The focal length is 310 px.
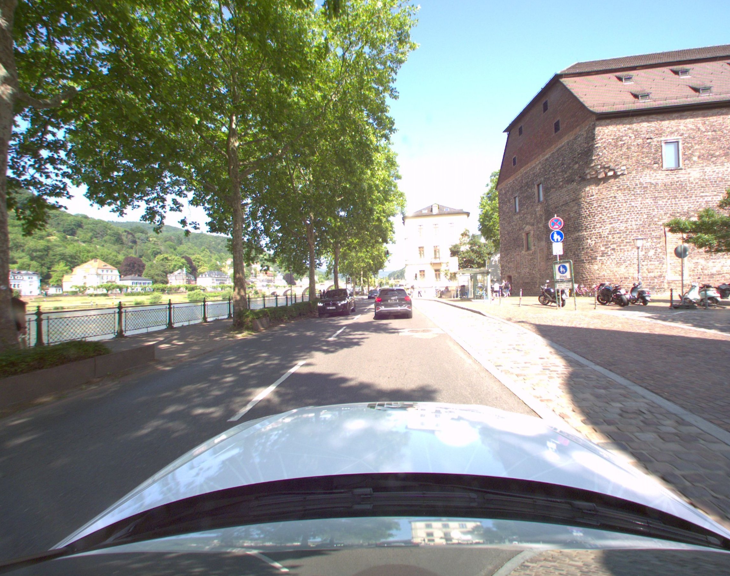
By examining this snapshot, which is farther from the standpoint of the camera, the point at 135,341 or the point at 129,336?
the point at 129,336

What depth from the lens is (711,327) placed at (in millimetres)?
7729

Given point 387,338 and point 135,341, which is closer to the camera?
point 387,338

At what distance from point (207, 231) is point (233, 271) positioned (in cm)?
716

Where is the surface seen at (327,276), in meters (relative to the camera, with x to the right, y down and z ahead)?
(-7.55, -2.35, 64.70)

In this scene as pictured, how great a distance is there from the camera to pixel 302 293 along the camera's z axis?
34.3 meters

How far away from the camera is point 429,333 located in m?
9.59

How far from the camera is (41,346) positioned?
6.06 meters

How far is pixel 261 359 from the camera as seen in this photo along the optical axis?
24.5 ft

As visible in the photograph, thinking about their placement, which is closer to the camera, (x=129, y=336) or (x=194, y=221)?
(x=129, y=336)

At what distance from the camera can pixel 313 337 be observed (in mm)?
10193

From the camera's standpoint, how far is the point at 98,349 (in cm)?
655

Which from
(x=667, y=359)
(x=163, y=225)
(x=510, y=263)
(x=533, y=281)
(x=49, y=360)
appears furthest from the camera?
(x=510, y=263)

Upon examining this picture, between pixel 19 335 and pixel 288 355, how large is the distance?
4.64 meters

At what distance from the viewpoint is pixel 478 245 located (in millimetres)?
28257

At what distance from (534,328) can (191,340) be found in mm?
11362

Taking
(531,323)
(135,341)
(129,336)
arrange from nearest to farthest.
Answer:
1. (531,323)
2. (135,341)
3. (129,336)

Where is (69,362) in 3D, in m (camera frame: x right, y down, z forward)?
(-5.31, 1.34, 6.07)

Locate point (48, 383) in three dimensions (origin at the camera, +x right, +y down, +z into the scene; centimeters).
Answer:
(-529, 158, 566)

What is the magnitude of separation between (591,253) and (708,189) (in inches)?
349

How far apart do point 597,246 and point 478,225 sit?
40.9 meters

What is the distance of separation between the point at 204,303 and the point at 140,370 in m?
10.4

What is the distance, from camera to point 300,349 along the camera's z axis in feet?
27.6
